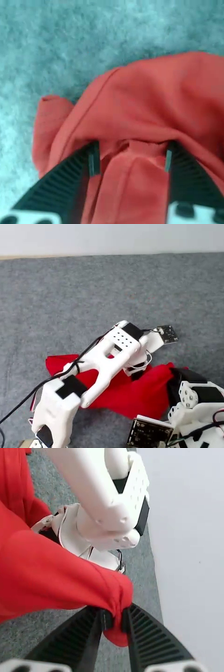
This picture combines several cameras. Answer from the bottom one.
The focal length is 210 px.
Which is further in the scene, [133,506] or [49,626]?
[49,626]

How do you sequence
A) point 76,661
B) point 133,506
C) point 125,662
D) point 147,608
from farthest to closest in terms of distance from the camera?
point 147,608, point 125,662, point 133,506, point 76,661

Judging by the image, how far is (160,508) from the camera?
54.4cm

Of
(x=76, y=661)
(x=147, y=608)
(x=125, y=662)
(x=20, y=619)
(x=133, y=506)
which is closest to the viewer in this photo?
(x=76, y=661)

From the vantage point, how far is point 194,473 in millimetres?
478

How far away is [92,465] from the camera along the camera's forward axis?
124 millimetres

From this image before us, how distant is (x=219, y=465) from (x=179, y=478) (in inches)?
3.46

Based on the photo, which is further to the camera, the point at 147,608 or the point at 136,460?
the point at 147,608

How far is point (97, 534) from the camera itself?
0.651 ft

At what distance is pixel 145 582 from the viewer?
1.879 ft

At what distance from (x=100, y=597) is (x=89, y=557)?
115mm

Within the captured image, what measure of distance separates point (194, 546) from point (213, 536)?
0.171 feet

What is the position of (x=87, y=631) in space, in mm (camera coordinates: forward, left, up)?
(99, 11, -33)

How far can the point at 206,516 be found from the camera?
48.6cm

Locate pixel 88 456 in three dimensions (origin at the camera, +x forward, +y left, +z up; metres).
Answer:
(0.120, 0.013, 0.058)

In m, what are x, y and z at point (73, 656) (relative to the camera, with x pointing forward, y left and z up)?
(0.083, 0.015, -0.037)

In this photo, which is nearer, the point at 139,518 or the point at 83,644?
the point at 83,644

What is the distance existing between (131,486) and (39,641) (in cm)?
27.6

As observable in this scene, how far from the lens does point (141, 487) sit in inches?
6.84

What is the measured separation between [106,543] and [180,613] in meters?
0.468

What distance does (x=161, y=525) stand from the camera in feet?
1.824

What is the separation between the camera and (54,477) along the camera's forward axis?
342 millimetres
